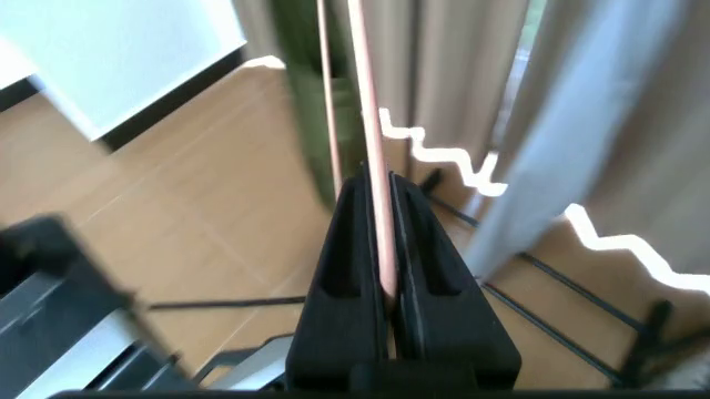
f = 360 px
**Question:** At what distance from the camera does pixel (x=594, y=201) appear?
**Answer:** approx. 0.953 m

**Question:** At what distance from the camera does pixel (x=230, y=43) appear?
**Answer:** approx. 1.759 m

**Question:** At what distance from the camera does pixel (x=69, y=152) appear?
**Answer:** approx. 1.571 m

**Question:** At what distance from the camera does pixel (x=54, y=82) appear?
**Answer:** approx. 1.323 m

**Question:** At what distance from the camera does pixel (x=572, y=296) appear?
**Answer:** approx. 0.958 m

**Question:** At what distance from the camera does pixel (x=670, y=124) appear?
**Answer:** approx. 0.693 m

